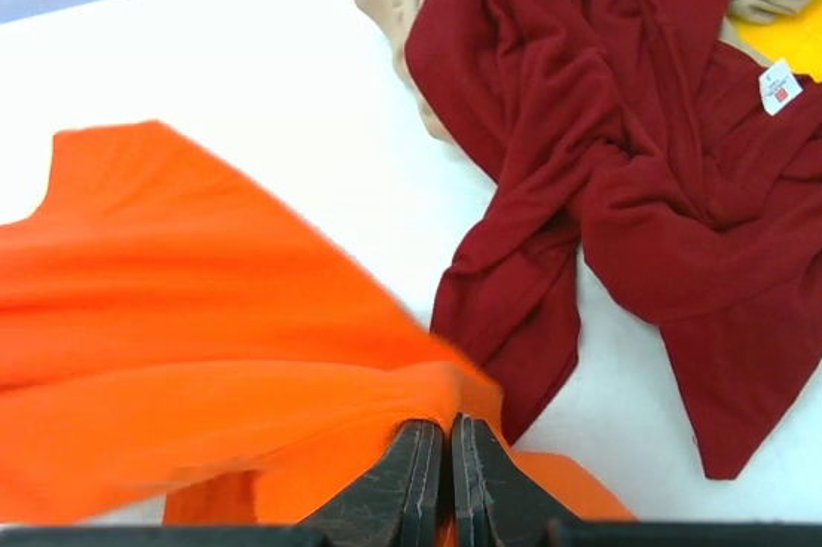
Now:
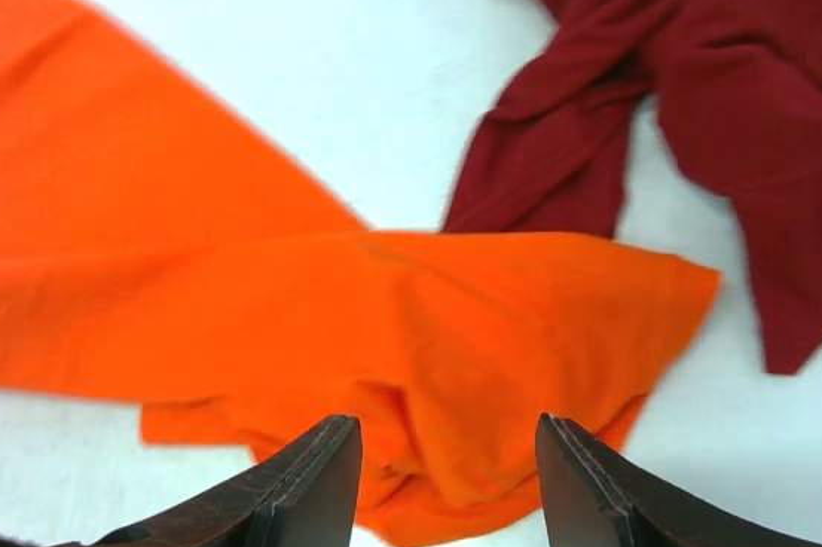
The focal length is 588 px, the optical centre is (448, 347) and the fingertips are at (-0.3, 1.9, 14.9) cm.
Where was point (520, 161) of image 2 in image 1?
[482, 305]
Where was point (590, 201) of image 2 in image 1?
[550, 331]
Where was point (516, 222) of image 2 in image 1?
[485, 357]
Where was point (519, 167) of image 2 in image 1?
[481, 310]
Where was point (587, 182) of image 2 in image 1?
[545, 315]
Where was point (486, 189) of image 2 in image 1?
[458, 334]
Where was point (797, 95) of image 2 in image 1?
[695, 246]
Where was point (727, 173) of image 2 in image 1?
[651, 305]
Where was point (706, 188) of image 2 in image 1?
[638, 316]
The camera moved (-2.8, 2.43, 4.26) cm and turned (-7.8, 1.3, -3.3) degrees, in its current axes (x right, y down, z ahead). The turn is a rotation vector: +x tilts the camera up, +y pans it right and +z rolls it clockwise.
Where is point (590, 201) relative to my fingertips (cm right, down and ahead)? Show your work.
Match in image 1: (550, 331)
Lens distortion: small
Corrected for the turn = (550, 331) rotated by (7.8, -1.3, 3.3) degrees = (541, 256)
Parallax in y = 256 - 201 = 55 px
Pixels from centre = 256 - 347 = -91 px
Depth = (focal length · move down - pixels from centre · move ahead) / parallax = (588 · 2.43 - (-91) · 4.26) / 55 = (1428.84 - (-387.66)) / 55 = 1816.5 / 55 = 33.0 cm
Right of the camera = (x - centre x) · depth / focal length = (590 - 448) · 33.0 / 588 = 8.0 cm
Down from the camera = (y - centre y) · depth / focal length = (201 - 347) · 33.0 / 588 = -8.2 cm
Offset = (right, down, depth) - fingertips = (8.0, -8.2, 33.0) - (-0.3, 1.9, 14.9) = (8.3, -10.1, 18.1) cm
Is that point where the fingertips would close? no
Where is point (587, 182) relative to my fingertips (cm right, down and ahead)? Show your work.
Match in image 1: (545, 315)
Lens distortion: small
Corrected for the turn = (545, 315) rotated by (7.8, -1.3, 3.3) degrees = (537, 239)
Parallax in y = 239 - 182 = 57 px
Pixels from centre = 239 - 347 = -108 px
Depth = (focal length · move down - pixels from centre · move ahead) / parallax = (588 · 2.43 - (-108) · 4.26) / 57 = (1428.84 - (-460.08)) / 57 = 1888.92 / 57 = 33.1 cm
Right of the camera = (x - centre x) · depth / focal length = (587 - 448) · 33.1 / 588 = 7.8 cm
Down from the camera = (y - centre y) · depth / focal length = (182 - 347) · 33.1 / 588 = -9.3 cm
Offset = (right, down, depth) - fingertips = (7.8, -9.3, 33.1) - (-0.3, 1.9, 14.9) = (8.1, -11.2, 18.2) cm
Is that point where the fingertips would close? no
